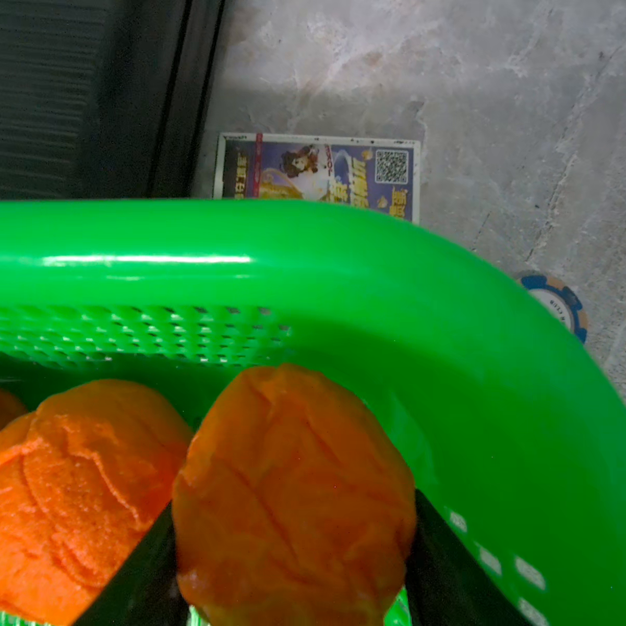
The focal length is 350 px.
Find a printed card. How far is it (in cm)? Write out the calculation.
Position in the image: (318, 171)
Endpoints: (220, 158), (419, 181)
Size in the image = sqrt((419 - 220)**2 + (181 - 158)**2) = 200 px
Physical size ~ 9.3 cm
Distance = focal length * physical size / size in the image = 350 * 9.3 / 200 = 16.3 cm
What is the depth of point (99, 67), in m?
0.111
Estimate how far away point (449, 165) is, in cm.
17.1
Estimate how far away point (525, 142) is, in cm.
17.2
